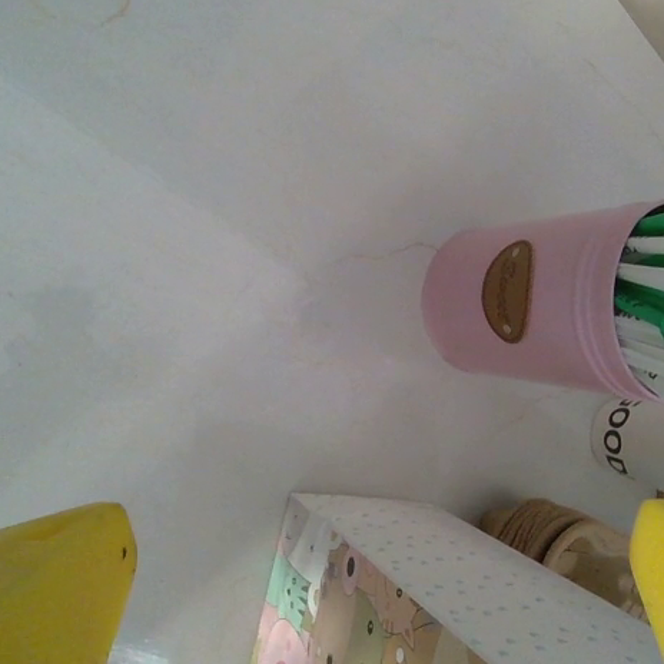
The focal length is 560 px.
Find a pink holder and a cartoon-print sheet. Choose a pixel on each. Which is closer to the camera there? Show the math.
Pink holder: pixel (517, 295), depth: about 30.9 cm
Cartoon-print sheet: pixel (335, 610), depth: about 26.6 cm
Compare the depths: 26.6 < 30.9
Closer to the camera: cartoon-print sheet
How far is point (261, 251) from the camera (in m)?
0.335
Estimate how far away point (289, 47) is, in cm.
34.1
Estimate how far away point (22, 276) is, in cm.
27.7
